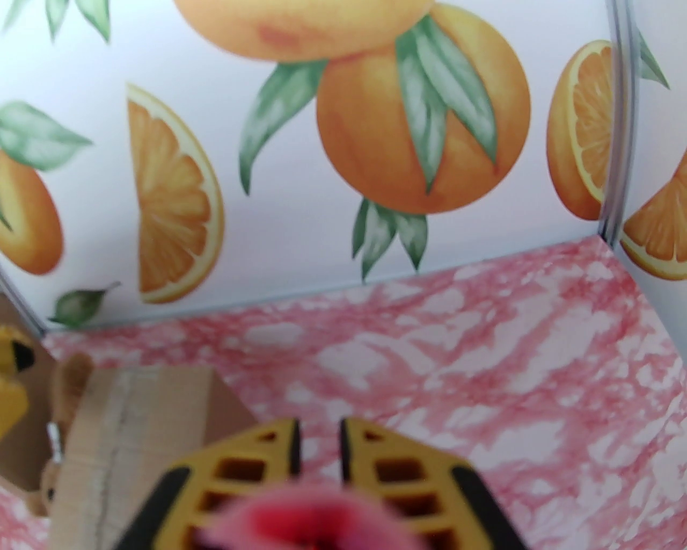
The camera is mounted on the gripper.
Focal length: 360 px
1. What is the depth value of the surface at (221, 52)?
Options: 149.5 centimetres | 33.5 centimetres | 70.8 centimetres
33.5 centimetres
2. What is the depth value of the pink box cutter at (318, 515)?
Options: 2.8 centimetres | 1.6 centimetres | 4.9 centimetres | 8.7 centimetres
4.9 centimetres
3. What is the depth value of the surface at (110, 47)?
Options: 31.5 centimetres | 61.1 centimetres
31.5 centimetres
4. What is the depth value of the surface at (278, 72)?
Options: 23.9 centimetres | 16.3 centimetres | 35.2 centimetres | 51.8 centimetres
35.2 centimetres
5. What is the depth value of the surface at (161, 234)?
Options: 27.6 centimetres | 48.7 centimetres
48.7 centimetres
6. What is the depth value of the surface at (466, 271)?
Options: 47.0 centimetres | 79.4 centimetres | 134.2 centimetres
47.0 centimetres
